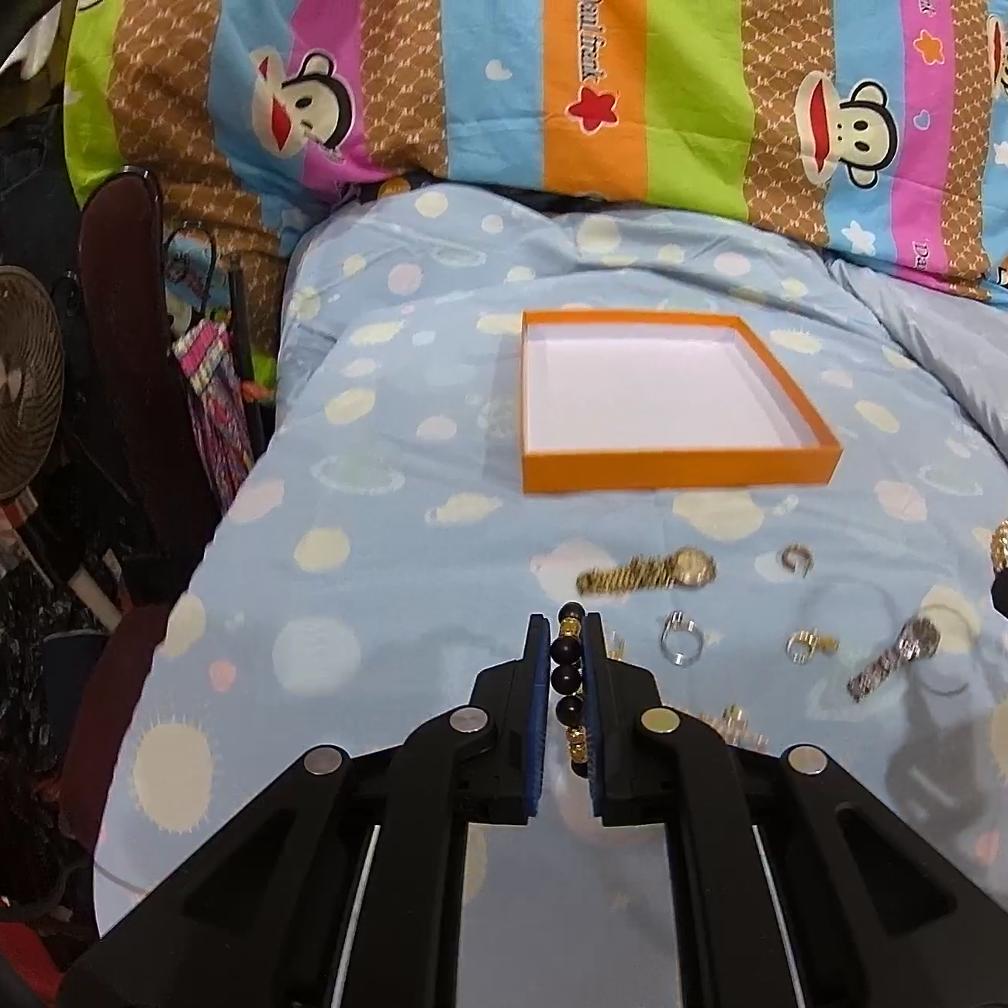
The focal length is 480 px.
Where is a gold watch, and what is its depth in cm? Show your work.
Location: (646, 572)
Edges: (577, 577), (716, 566)
Size in pixels = sqrt((716 - 577)**2 + (577 - 566)**2) = 139 px
Physical size ~ 7.3 cm
Distance from the camera = focal length * physical size / size in pixels = 480 * 7.3 / 139 = 25.2 cm
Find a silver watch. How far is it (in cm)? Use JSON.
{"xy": [894, 660], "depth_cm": 19.2}
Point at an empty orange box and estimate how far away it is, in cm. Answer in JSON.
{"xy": [673, 474], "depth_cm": 27.3}
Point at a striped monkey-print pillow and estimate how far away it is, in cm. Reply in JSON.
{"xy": [603, 101], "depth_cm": 44.3}
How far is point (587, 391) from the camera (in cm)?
36.3
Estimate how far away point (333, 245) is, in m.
0.529
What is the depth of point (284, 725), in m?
0.176
